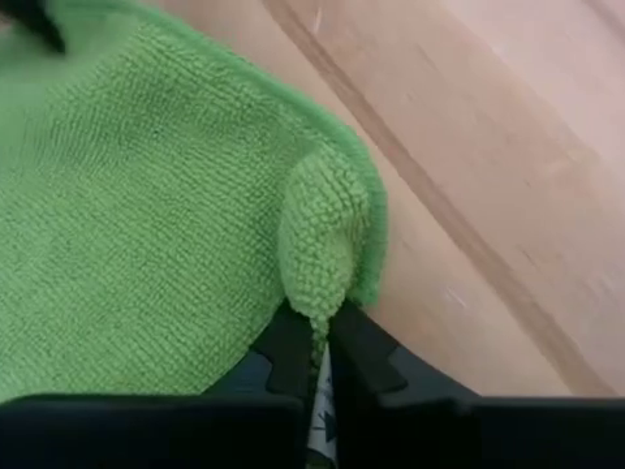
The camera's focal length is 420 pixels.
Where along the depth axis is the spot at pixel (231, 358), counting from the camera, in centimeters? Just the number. 11.2
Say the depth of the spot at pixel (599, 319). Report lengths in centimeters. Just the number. 10.5
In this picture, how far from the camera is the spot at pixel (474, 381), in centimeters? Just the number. 10.4
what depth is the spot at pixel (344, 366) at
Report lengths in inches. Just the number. 3.0
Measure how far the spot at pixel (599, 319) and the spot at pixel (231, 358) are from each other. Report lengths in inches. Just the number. 3.6
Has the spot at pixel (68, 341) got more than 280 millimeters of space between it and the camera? No.
